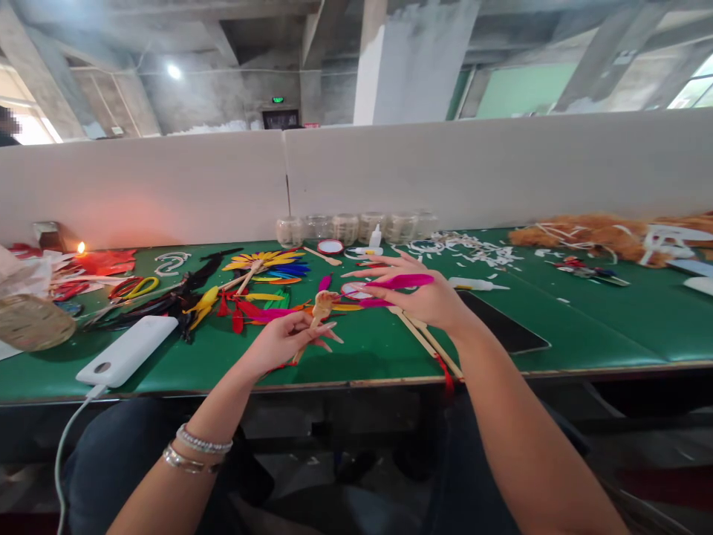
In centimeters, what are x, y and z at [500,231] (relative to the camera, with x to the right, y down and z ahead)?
(46.7, -16.4, 96.0)

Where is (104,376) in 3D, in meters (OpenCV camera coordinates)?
(-0.342, 0.203, 0.244)

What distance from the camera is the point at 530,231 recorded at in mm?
879

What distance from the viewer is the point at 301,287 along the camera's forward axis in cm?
51.9

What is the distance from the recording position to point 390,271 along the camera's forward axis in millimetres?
287

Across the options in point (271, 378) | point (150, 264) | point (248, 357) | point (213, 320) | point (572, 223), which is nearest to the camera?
point (248, 357)

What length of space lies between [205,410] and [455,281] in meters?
0.544

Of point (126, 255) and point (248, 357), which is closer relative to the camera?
point (248, 357)

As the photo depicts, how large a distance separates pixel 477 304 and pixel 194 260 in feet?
2.343

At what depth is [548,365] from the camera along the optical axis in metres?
0.417

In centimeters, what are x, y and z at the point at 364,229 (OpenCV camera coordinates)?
(1.9, -15.2, 73.8)

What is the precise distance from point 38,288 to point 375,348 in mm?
807

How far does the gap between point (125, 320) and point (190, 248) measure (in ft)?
1.312

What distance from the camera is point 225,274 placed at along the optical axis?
547 millimetres

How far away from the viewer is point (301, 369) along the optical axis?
1.083 ft

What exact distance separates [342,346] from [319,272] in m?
0.259

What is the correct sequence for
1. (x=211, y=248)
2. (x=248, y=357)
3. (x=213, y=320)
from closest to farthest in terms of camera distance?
(x=248, y=357), (x=213, y=320), (x=211, y=248)

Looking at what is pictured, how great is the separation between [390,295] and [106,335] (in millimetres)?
509

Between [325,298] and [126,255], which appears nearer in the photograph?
[325,298]

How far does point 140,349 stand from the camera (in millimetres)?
292

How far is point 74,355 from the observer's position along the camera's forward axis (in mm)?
283

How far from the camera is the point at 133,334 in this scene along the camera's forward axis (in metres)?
0.306
